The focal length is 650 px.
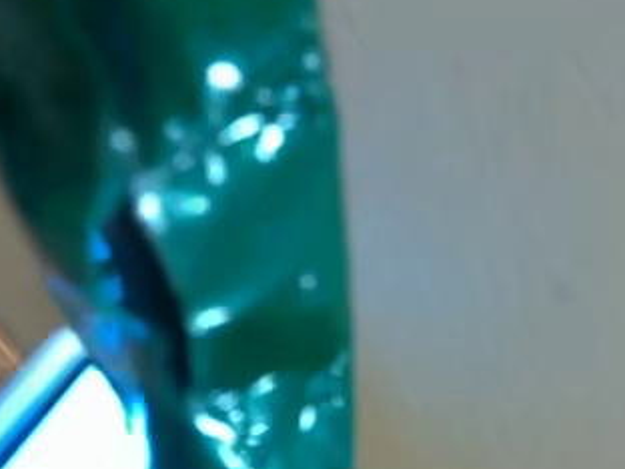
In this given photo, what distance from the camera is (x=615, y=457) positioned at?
24.6 cm

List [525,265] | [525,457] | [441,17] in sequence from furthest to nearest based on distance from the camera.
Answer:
[525,457] → [525,265] → [441,17]

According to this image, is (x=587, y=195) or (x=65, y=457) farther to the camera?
(x=587, y=195)

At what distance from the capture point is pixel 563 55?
0.203 m

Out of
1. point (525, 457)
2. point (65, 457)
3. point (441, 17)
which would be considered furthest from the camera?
point (525, 457)

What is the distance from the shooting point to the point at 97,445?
0.177 metres

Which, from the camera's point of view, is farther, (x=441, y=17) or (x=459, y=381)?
(x=459, y=381)

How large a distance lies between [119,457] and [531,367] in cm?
15.0

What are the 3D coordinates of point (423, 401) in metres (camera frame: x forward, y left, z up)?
(0.253, -0.044, -0.066)

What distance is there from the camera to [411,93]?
215 mm

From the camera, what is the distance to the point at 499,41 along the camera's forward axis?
20.5 centimetres

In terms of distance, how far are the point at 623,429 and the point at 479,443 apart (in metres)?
0.053

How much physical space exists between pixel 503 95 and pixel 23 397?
0.168 m

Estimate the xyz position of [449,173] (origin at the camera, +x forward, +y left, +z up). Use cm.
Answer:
(22.1, -4.6, 2.0)

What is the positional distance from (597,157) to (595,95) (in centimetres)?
2.0

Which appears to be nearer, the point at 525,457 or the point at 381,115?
the point at 381,115

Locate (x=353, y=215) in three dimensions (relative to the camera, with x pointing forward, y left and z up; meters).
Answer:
(0.232, -0.014, 0.006)

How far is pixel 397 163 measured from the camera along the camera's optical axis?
0.224 meters

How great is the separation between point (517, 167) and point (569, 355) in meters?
0.073

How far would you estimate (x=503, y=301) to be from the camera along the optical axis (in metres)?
0.233

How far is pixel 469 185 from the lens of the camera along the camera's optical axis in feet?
0.728

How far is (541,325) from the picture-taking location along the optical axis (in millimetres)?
234

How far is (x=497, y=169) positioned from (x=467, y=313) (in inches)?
2.13
